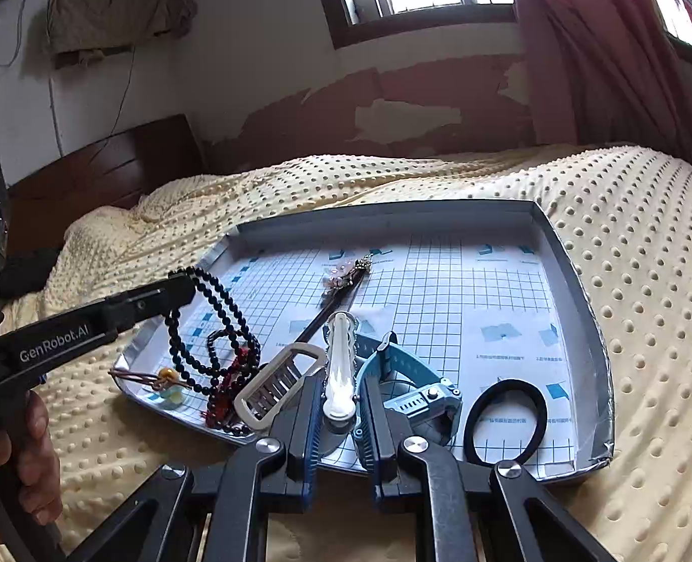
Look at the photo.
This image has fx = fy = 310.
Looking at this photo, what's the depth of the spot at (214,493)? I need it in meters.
0.057 meters
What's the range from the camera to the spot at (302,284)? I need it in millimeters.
285 millimeters
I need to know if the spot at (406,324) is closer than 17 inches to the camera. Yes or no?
Yes
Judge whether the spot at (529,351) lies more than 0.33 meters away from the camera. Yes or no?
No
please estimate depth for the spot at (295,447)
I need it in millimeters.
72 millimeters
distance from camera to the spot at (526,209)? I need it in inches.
9.9 inches
